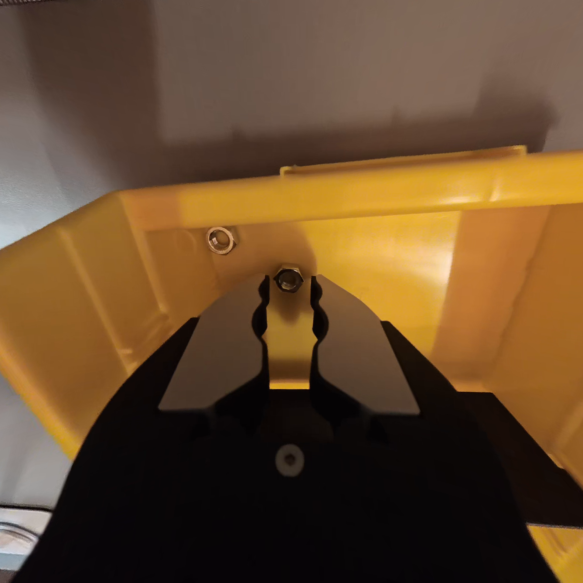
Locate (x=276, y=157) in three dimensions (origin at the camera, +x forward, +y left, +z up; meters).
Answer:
(0.126, 0.008, 0.069)

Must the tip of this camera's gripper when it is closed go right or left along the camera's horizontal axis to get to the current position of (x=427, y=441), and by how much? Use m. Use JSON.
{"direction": "right", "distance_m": 0.033}

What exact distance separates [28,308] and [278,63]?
0.13m

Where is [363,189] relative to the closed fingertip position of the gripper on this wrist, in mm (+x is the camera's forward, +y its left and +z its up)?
(-62, -25, 28)

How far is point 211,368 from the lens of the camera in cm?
7.5

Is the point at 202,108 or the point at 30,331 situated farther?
the point at 202,108

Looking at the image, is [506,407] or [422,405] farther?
[506,407]

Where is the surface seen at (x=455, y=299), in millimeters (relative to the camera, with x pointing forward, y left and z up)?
(151, -101, -5)

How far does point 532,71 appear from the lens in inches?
4.13

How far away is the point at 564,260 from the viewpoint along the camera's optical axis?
0.12 meters

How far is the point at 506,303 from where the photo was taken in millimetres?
148

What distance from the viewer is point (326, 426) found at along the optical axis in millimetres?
157

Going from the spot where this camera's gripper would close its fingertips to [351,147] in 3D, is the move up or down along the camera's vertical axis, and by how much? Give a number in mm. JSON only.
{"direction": "up", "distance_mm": 65}

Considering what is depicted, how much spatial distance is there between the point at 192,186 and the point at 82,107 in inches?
3.69

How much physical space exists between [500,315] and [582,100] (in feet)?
0.36

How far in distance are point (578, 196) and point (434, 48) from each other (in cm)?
8.3

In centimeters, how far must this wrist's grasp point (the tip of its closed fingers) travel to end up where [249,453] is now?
10.3

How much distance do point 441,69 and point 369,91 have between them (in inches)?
1.21

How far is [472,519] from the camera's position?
43 millimetres

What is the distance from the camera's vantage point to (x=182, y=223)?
94 millimetres

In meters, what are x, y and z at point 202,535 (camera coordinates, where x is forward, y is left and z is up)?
(0.041, 0.015, -0.041)

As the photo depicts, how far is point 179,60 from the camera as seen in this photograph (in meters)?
0.11

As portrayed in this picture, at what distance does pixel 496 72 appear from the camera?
10.6 cm

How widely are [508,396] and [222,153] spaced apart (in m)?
0.23

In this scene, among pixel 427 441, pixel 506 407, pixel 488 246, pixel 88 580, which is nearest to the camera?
pixel 88 580

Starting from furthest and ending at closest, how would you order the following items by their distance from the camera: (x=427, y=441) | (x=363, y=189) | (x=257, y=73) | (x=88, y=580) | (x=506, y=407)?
(x=506, y=407) → (x=257, y=73) → (x=363, y=189) → (x=427, y=441) → (x=88, y=580)
